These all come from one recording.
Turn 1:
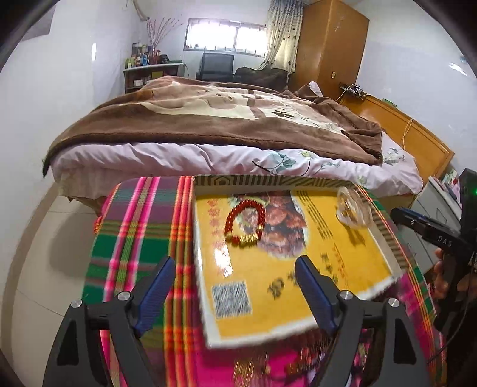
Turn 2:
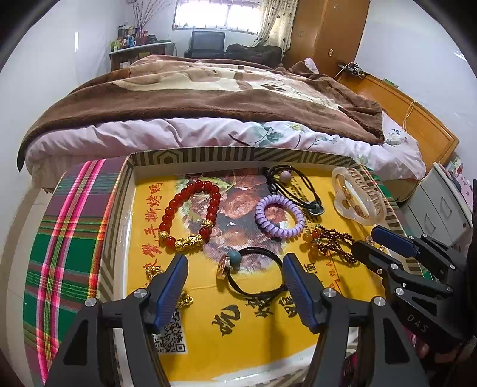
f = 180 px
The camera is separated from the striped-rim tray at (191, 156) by 202 mm.
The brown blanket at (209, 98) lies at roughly 504 mm from the camera.
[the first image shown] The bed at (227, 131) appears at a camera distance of 584 mm.
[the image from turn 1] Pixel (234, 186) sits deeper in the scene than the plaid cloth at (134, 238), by 81 mm.
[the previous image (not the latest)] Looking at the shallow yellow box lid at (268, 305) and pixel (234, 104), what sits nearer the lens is the shallow yellow box lid at (268, 305).
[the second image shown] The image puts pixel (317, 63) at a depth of 1305 mm.
